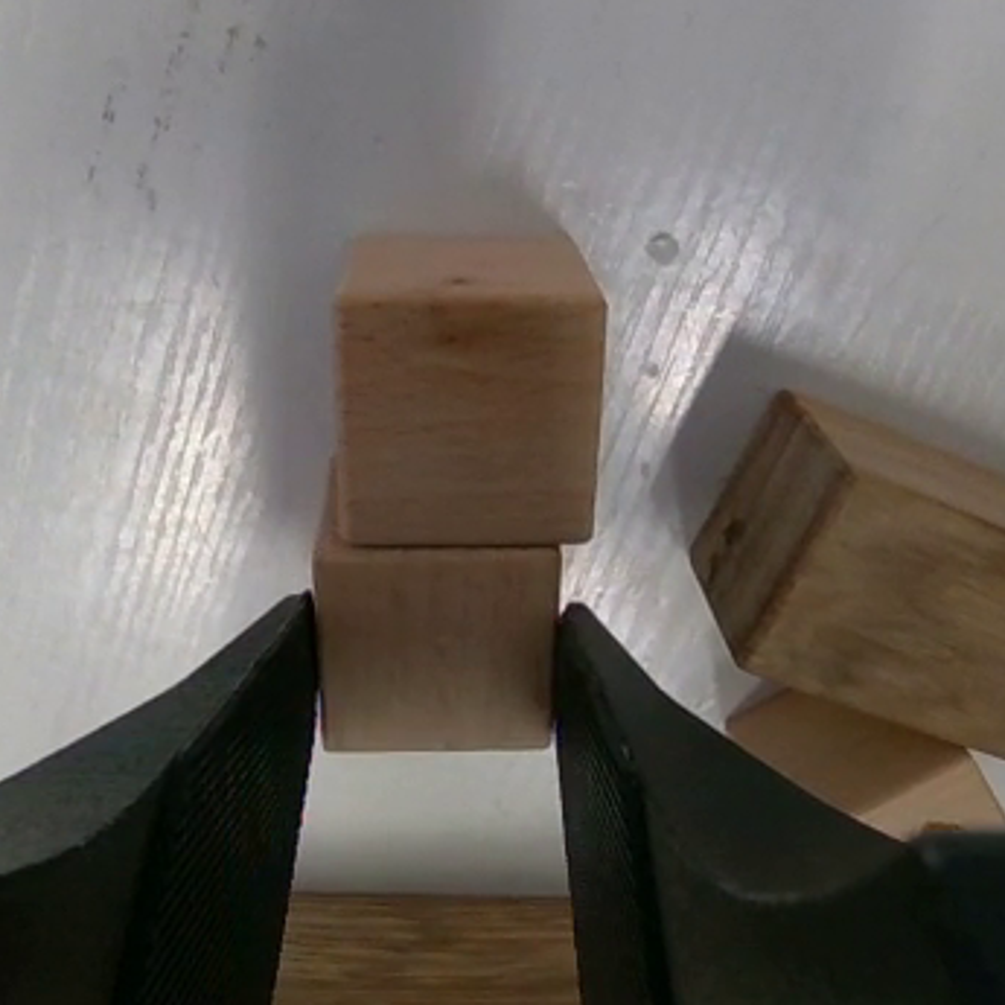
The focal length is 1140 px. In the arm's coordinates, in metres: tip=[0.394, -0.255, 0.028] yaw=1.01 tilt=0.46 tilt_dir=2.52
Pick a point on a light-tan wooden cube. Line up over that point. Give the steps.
Light-tan wooden cube: at (438, 639)
Spot straight below the gripper: (431, 623)
Gap right in the image: about 0.001 m
Gap up in the image: about 0.003 m
Image right, in the arm's axes = (cos(yaw), sin(yaw)) = (cos(1.01), sin(1.01)) = (0.532, 0.847)
Image up, in the arm's axes = (-sin(yaw), cos(yaw)) = (-0.847, 0.532)
Move = gap right * image right + gap up * image up = 0.001 * (0.532, 0.847) + 0.003 * (-0.847, 0.532) = (-0.002, 0.002) m
Target = tip + move = (0.394, -0.255) + (-0.002, 0.002) = (0.392, -0.253) m
Distance to move = sqrt((-0.002)^2 + 0.002^2) = 0.003 m
Lined up to begin with (within 0.02 m)? 0.003 < 0.02, so yes
